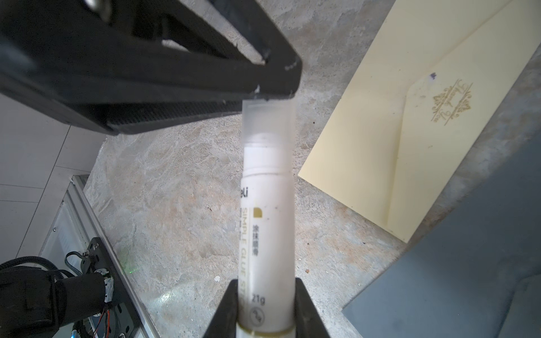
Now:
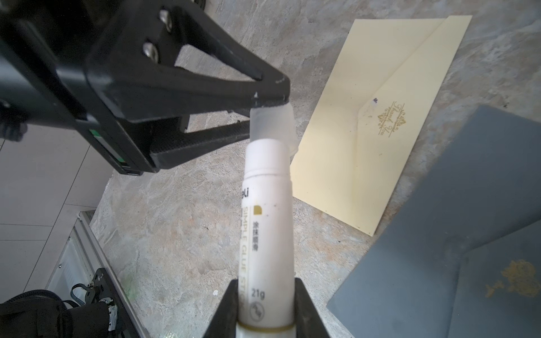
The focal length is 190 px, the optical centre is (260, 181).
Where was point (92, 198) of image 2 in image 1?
[85, 161]
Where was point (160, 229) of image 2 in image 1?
[158, 204]
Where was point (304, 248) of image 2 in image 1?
[321, 245]
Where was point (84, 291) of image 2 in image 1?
[80, 259]
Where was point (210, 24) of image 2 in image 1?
moved
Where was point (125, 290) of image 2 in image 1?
[122, 263]
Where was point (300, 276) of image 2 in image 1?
[313, 275]
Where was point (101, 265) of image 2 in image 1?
[97, 234]
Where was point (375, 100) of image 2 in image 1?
[433, 75]
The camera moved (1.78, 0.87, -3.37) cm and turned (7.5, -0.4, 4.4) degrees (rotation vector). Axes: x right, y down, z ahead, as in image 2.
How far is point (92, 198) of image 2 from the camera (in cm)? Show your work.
Match in image 1: (85, 161)
Lens distortion: small
Corrected for the turn = (85, 161) rotated by (-7.5, 0.4, -4.4) degrees = (87, 199)
Disparity in x = 87 − 92 = -5 px, too small to triangulate
Depth by eye ≈ 52.0 cm
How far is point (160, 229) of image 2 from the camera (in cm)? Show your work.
Match in image 1: (158, 204)
Lens distortion: small
Corrected for the turn = (158, 204) rotated by (-7.5, 0.4, -4.4) degrees = (160, 238)
Disparity in y = 238 − 229 = 9 px, too small to triangulate
Depth by eye ≈ 34.2 cm
